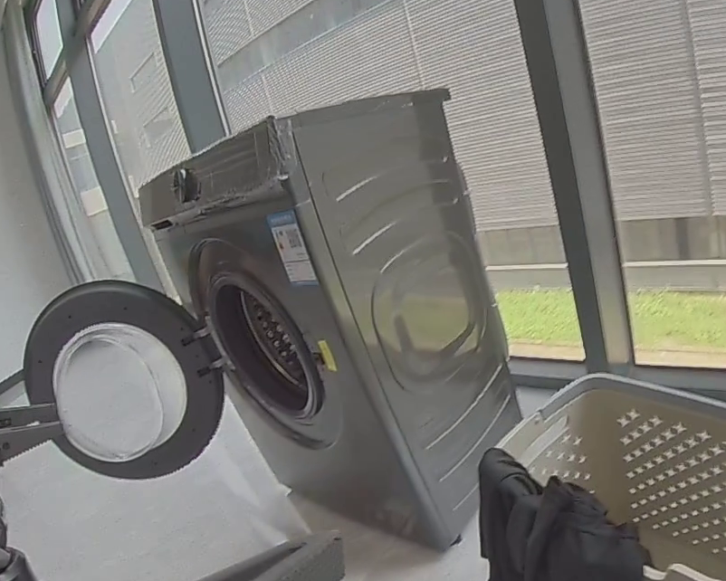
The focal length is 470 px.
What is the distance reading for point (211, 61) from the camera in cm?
185.7

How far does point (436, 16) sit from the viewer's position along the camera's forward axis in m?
1.05

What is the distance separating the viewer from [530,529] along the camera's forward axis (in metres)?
0.48

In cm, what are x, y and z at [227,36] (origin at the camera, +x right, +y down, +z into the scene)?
(-55.7, -92.4, 171.8)

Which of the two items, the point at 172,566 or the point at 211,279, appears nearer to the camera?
the point at 211,279

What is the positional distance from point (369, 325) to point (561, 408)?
1.044ft

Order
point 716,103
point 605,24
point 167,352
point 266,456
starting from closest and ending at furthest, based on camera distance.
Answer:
point 716,103 < point 605,24 < point 167,352 < point 266,456

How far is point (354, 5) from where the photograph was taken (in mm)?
1228

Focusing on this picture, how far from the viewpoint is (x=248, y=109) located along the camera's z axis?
1.78 metres

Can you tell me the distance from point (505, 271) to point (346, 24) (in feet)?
2.72

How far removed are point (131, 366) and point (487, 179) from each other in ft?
3.04

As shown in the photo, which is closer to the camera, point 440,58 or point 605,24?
point 605,24

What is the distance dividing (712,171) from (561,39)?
408 millimetres

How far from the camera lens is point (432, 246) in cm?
83.6

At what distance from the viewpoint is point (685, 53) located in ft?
2.25

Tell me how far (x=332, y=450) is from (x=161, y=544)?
72.9cm

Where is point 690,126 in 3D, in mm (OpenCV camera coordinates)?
(612, -339, 736)

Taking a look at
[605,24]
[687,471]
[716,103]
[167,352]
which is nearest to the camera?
[687,471]

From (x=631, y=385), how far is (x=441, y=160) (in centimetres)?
52.2

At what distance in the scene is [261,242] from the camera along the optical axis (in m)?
0.76

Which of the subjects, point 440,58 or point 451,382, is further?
point 440,58

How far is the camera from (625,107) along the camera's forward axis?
81.9 cm

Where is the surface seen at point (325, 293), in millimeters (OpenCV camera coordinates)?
(-54, 4, 695)
